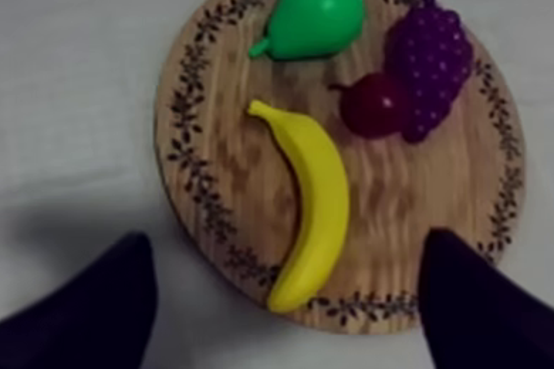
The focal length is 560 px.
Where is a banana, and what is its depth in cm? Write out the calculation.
Position in the image: (314, 200)
Endpoints: (295, 114), (313, 296)
Size in pixels = √((313 − 295)² + (296 − 114)²) = 183 px
True size ≈ 12.5 cm
Distance = focal length × true size ÷ size in pixels = 560 × 12.5 ÷ 183 = 38.3 cm
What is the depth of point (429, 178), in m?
0.425
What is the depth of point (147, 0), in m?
0.397
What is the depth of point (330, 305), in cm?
36.4
